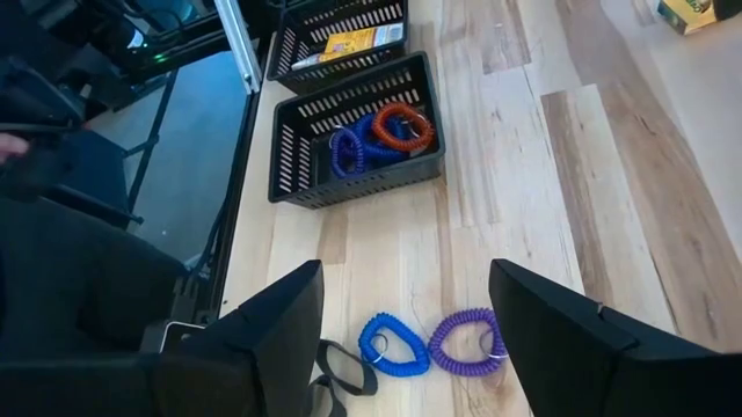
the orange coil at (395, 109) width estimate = 0.06 meters
